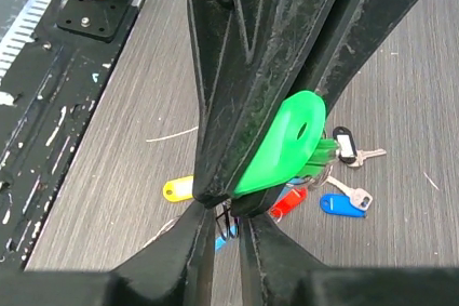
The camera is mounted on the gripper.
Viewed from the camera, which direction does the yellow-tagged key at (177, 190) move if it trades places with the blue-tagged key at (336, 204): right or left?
Right
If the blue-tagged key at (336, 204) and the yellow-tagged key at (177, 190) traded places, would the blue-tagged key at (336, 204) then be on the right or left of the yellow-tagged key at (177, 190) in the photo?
Left
